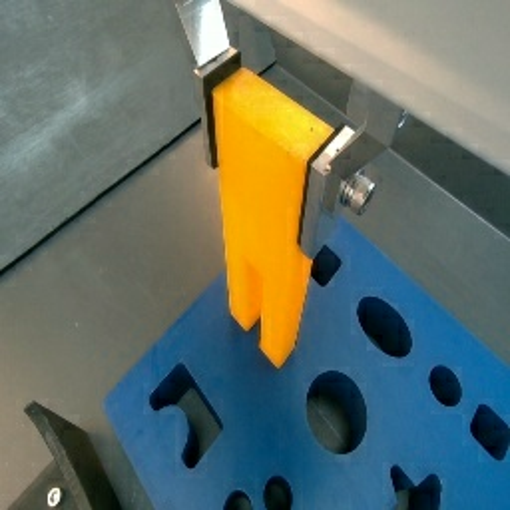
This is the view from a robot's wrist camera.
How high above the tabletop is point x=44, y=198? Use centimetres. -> 2.1
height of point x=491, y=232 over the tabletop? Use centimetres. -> 0.0
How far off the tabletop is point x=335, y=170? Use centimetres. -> 20.2
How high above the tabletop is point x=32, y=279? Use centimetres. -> 0.0
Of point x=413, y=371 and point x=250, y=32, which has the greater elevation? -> point x=413, y=371
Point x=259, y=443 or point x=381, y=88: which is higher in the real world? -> point x=381, y=88
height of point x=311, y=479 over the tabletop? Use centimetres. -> 5.1
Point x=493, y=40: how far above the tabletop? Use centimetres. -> 24.3
